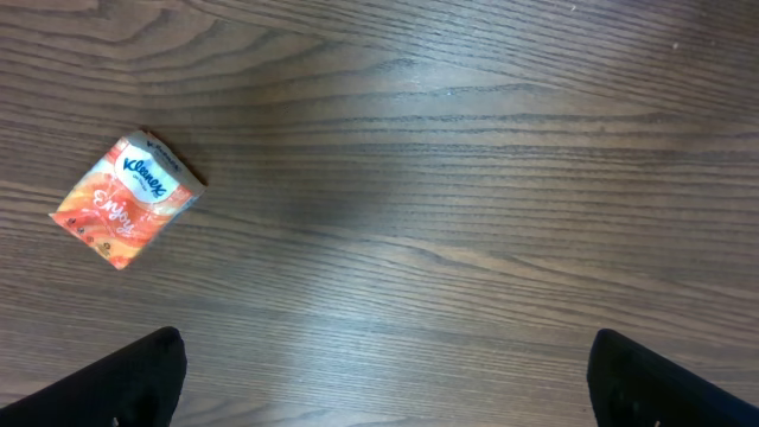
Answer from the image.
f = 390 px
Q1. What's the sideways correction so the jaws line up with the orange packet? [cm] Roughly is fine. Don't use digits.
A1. Left by fifteen centimetres

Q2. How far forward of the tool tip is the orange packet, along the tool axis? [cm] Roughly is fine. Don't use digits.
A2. Fourteen centimetres

